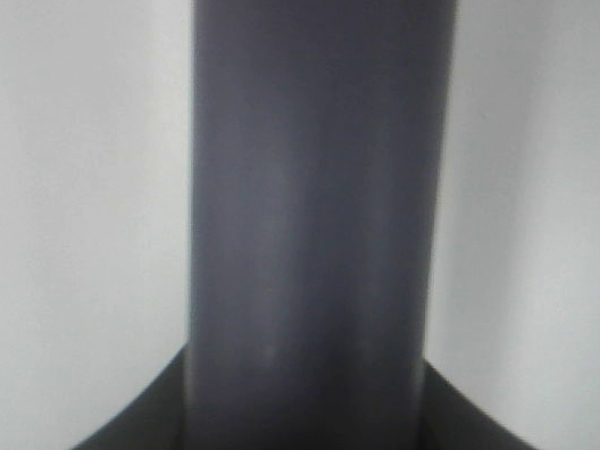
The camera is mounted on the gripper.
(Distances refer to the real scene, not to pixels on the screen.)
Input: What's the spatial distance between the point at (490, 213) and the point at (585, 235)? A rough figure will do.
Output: 41 mm
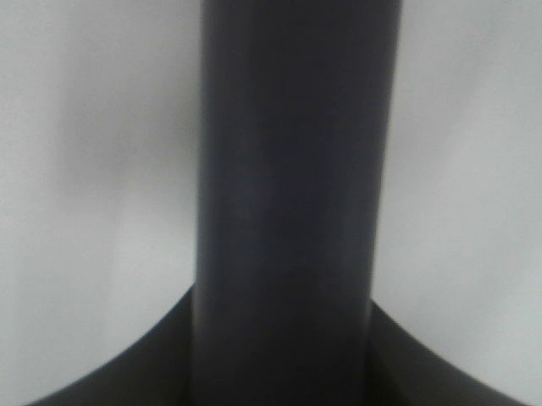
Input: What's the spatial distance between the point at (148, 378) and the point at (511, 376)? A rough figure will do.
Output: 349 mm
